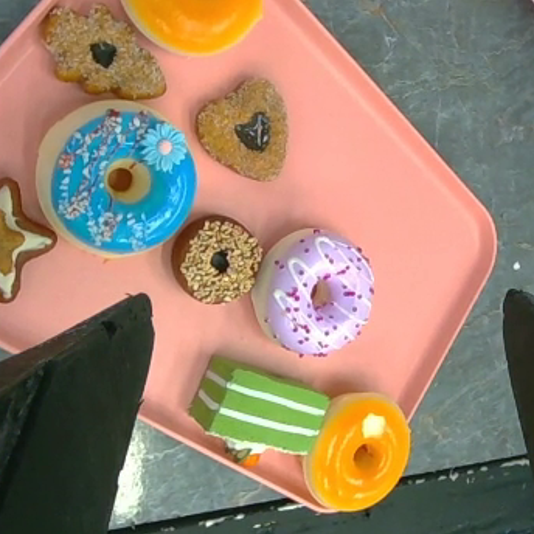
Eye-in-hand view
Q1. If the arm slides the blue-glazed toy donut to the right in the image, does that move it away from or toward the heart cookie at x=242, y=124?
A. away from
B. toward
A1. B

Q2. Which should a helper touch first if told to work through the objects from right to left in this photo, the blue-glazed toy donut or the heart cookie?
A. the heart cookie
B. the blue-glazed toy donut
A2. A

